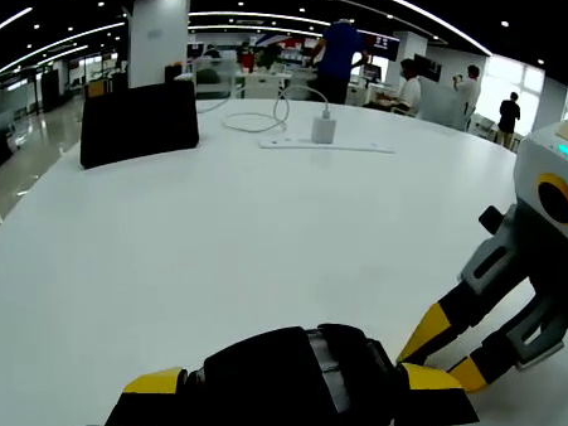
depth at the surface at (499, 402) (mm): 112
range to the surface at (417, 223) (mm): 312
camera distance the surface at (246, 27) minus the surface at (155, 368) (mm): 5164
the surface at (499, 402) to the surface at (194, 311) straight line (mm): 245
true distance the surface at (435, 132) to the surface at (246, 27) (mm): 6221
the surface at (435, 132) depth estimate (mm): 941
